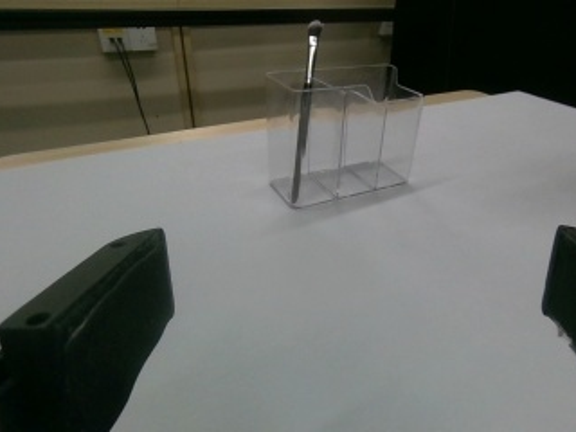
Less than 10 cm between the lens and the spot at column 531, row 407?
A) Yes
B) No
B) No

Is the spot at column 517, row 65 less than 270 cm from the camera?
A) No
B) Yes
B) Yes

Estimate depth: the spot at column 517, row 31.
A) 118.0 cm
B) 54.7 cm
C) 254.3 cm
A) 118.0 cm

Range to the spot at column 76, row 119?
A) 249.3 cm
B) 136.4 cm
B) 136.4 cm

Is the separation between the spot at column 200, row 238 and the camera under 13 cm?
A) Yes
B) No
B) No

